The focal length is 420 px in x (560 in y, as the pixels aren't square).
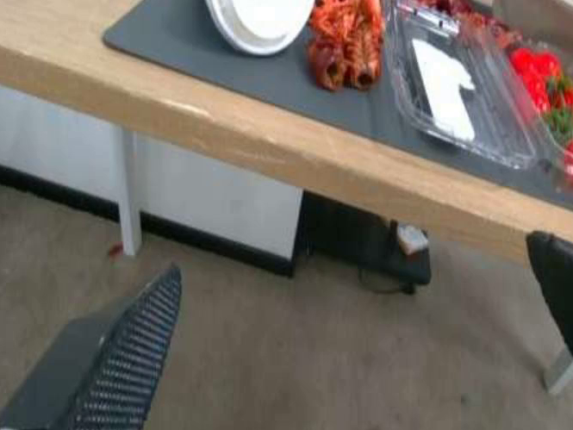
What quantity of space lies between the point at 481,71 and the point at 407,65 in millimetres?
68

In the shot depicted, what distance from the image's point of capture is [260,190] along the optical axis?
3.570ft

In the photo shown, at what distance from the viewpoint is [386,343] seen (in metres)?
1.11

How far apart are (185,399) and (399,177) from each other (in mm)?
789

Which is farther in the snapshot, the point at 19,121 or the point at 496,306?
the point at 496,306

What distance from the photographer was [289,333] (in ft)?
3.54

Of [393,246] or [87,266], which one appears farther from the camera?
[393,246]

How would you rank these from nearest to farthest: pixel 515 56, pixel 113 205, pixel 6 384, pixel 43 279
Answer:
pixel 515 56 → pixel 6 384 → pixel 43 279 → pixel 113 205

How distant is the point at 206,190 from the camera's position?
1.11 meters

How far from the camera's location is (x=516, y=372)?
113.7 centimetres

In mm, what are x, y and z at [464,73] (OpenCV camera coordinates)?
(155, -91, 352)

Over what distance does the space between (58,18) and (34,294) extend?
2.865 feet

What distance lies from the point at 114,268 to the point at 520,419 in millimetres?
1100

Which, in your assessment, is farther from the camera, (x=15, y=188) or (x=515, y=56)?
(x=15, y=188)

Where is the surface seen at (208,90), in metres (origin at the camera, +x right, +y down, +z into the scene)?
(-0.050, -0.061, 0.281)

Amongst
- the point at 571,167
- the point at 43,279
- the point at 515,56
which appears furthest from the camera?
the point at 43,279

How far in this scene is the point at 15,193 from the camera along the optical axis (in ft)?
3.94

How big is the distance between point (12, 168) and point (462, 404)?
4.246ft

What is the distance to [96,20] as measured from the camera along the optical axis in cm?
31.3

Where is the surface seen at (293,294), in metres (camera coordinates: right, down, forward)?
(0.023, 0.167, 1.160)

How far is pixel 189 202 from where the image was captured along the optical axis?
114.2cm

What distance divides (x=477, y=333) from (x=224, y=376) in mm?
751

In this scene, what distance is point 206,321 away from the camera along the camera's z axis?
1.05m
